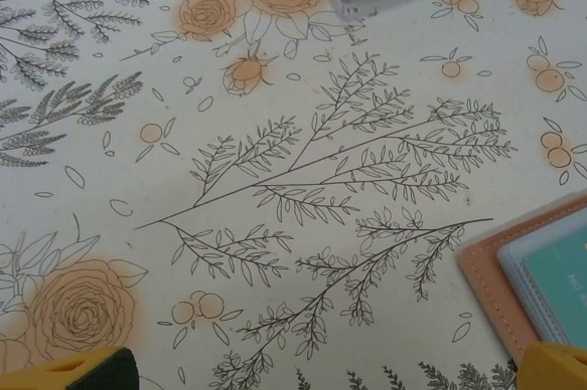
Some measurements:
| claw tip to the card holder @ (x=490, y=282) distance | 3 inches. |
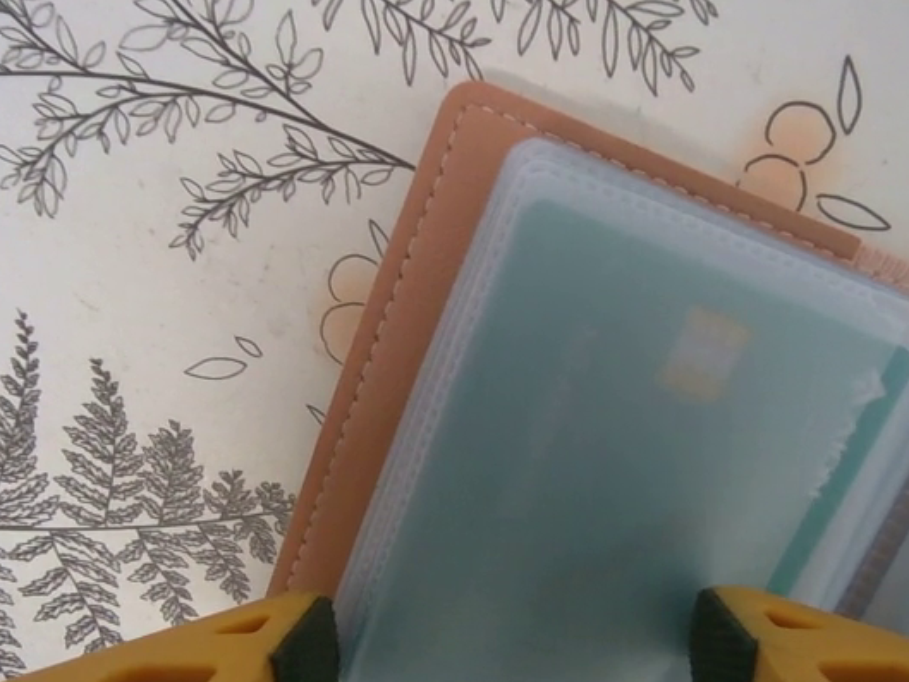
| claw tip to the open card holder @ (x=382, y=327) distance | 2 inches. |
